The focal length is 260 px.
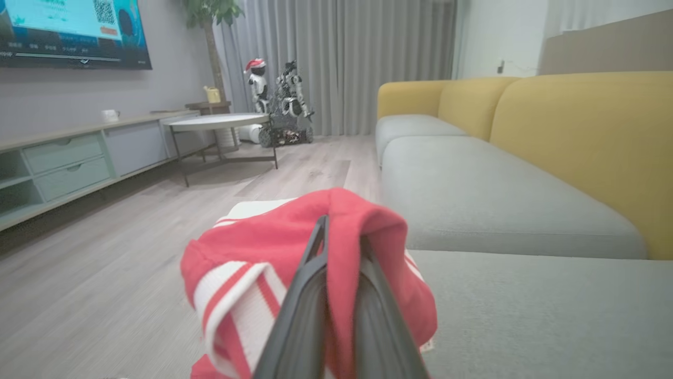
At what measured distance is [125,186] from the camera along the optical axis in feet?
6.667

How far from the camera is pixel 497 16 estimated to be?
201.6 cm

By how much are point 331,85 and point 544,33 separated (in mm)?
2542

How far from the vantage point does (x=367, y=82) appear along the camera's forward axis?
3468mm

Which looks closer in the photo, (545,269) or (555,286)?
(555,286)

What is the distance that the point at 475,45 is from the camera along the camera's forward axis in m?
2.470

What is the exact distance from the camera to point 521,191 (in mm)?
694

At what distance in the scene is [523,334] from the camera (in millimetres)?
286

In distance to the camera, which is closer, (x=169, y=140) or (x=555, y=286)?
(x=555, y=286)

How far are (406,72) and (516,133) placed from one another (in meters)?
2.546

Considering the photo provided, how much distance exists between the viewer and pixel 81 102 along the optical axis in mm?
1718

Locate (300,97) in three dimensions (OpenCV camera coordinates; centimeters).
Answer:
(-45.8, -130.7, 322.7)

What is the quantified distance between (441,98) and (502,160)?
5.814 ft

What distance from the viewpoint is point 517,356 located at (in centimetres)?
26.3

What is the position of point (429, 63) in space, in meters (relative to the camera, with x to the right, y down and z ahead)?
(1.201, -1.768, 3.279)

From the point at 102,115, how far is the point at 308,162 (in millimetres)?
1566

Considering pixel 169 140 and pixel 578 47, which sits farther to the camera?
pixel 169 140

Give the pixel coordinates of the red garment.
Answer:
[252, 248]
